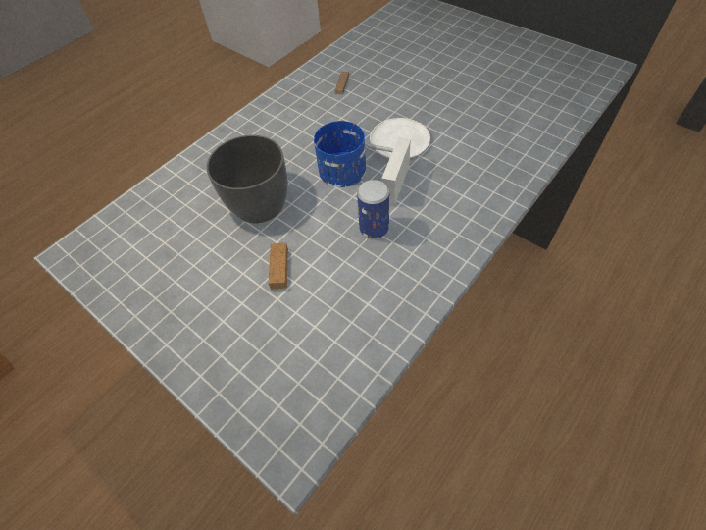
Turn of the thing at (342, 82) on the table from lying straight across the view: 79 degrees
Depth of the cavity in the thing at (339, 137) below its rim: 9.5 centimeters
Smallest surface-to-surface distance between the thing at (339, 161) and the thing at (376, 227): 10.9 centimeters
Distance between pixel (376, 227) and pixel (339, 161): 18.2 centimeters
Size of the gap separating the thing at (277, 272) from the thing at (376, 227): 16.3 centimeters
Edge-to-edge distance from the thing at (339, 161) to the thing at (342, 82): 24.3 centimeters
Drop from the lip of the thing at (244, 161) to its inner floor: 12.9 centimeters
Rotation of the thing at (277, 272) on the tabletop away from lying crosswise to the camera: 87 degrees
